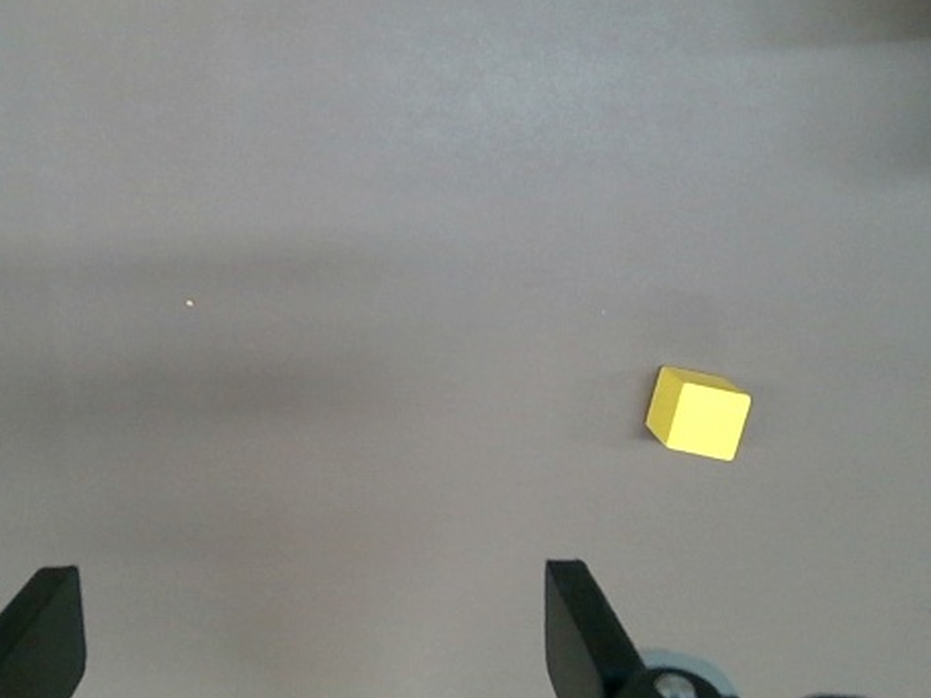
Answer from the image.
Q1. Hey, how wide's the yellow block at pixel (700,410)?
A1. 0.068 m.

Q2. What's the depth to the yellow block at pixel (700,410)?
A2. 0.553 m.

